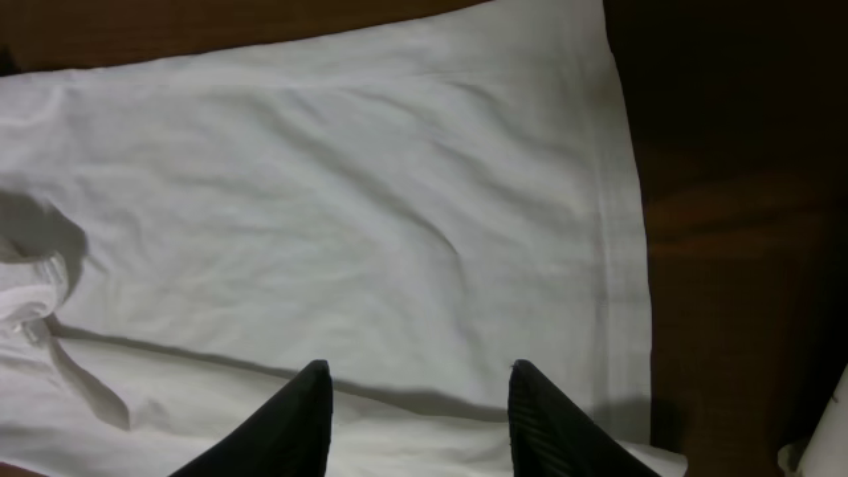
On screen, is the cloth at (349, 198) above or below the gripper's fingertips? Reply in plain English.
The cloth at (349, 198) appears above the gripper's fingertips in the image.
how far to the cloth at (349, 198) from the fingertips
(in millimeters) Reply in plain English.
The separation between the fingertips and the cloth at (349, 198) measures 165 millimeters.
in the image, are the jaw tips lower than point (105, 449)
No.
